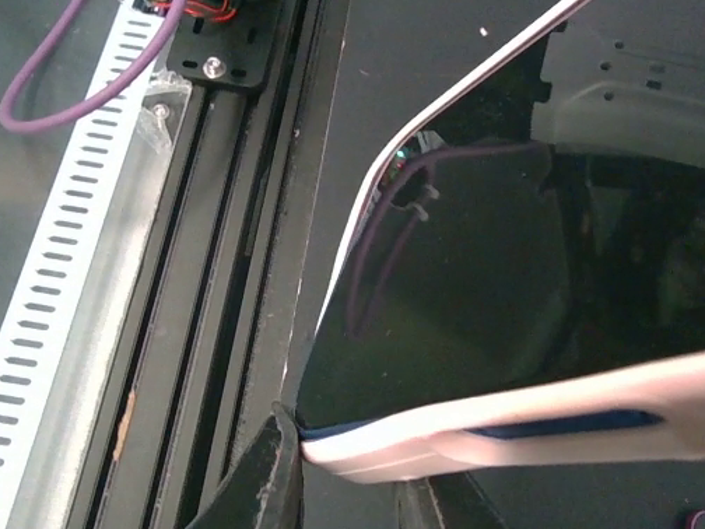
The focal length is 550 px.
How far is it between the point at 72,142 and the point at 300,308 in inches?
7.56

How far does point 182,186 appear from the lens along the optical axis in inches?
14.29

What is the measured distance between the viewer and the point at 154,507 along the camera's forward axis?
11.80 inches

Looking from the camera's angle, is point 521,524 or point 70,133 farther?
point 70,133

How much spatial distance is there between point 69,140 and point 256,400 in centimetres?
21.6

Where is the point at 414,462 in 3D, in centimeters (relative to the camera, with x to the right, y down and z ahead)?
(0.8, 2.5, 6.9)

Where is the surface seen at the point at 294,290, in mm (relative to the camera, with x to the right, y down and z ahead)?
(-37, 16, 348)

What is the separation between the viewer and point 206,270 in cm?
34.5

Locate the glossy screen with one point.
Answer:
(521, 294)

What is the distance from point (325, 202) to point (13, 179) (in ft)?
0.674

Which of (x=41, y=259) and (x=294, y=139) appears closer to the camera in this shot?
(x=41, y=259)

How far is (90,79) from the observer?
377 millimetres

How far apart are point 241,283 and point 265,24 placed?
19.6 centimetres

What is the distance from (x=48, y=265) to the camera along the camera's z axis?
1.090 ft

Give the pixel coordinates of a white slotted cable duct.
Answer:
[45,280]

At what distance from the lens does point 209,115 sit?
0.382 meters

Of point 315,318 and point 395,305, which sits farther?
point 315,318

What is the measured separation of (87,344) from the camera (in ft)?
1.052

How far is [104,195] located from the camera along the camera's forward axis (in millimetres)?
351
